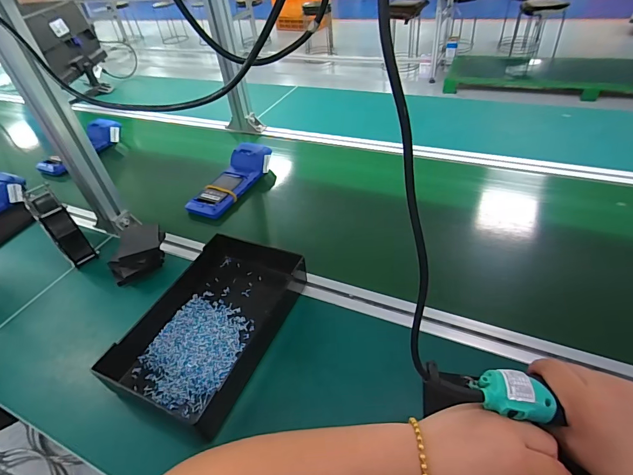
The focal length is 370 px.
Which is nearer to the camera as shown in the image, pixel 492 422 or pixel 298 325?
pixel 492 422

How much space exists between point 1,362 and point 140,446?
10.63 inches

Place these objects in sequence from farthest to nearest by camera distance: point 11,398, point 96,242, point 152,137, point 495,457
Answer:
point 152,137 > point 96,242 > point 11,398 > point 495,457

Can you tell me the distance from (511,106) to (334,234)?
0.63 meters

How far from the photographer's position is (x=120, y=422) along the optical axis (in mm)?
441

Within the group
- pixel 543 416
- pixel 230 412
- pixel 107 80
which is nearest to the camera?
pixel 543 416

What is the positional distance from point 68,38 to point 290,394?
144.3 centimetres

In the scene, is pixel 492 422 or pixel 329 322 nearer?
pixel 492 422

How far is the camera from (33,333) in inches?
22.03

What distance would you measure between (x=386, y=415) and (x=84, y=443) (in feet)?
1.13

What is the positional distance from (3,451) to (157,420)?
1.04 m

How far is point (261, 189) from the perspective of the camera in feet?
2.80

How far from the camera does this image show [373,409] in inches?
16.87

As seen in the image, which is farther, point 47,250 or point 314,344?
point 47,250

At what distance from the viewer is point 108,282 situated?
0.61m

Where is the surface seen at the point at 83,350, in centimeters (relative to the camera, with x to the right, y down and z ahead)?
(-32.9, 15.9, 52.4)

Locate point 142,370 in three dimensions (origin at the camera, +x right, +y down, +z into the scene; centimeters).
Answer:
(-22.4, 17.1, 47.6)

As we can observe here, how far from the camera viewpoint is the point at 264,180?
33.27 inches

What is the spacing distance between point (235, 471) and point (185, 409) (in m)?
0.15

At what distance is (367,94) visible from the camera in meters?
1.13

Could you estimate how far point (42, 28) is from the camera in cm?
115.8

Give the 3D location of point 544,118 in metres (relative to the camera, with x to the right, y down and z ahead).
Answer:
(0.569, -0.297, 0.922)

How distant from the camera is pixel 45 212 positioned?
1.909ft
